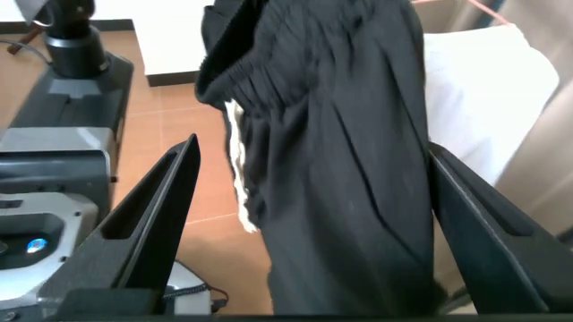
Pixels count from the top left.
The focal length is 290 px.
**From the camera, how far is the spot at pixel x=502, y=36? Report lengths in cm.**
45.3

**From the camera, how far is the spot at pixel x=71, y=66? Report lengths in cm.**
49.4

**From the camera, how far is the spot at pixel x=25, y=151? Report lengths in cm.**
41.4

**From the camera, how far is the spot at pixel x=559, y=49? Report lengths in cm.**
47.3

